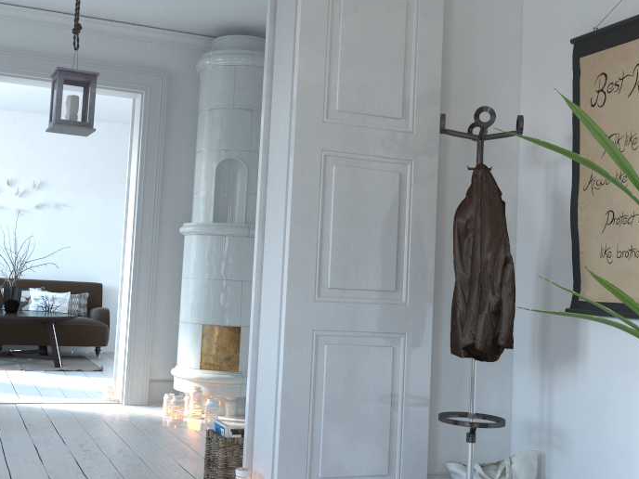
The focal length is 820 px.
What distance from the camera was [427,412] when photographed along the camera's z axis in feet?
11.4

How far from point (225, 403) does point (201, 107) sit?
7.05 feet

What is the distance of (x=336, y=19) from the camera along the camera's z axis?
3.35 meters

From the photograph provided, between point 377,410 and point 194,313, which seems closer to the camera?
point 377,410

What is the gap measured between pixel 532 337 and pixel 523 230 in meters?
0.47

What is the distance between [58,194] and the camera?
31.7 ft

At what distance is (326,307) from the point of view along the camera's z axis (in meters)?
3.28

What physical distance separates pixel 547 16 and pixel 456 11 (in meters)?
0.40

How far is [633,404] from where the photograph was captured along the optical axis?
311 cm

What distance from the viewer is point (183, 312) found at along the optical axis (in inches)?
232

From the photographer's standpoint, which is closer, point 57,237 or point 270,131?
point 270,131

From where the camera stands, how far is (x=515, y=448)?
3.70 meters

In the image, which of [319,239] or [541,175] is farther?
[541,175]

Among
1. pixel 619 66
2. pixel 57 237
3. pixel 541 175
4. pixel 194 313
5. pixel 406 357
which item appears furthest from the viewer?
pixel 57 237

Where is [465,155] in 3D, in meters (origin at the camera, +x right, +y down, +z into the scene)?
(0.64, -0.37, 3.68)

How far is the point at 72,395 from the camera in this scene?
20.5 ft

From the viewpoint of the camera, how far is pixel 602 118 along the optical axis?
3.29 metres

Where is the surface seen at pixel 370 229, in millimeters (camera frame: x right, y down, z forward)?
(205, -40, 3377)

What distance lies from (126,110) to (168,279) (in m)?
3.71

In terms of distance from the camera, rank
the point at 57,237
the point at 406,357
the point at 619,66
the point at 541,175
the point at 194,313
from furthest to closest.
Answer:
the point at 57,237 → the point at 194,313 → the point at 541,175 → the point at 406,357 → the point at 619,66

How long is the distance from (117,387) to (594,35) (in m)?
4.29

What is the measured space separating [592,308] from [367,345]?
883mm

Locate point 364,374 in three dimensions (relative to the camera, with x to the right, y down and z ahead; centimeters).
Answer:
(18, 54, 334)
